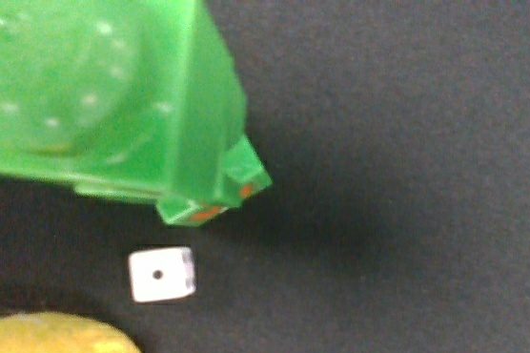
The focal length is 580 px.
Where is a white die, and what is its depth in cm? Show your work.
Position in the image: (162, 272)
Opposite edges: (131, 277), (193, 270)
Apparent size = sqrt((193 - 131)^2 + (277 - 270)^2) = 62 px
Actual size: about 2.0 cm
Distance from the camera = focal length * actual size / apparent size = 580 * 2.0 / 62 = 18.7 cm
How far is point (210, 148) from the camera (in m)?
0.11
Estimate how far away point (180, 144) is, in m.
0.09
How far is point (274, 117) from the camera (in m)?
0.20
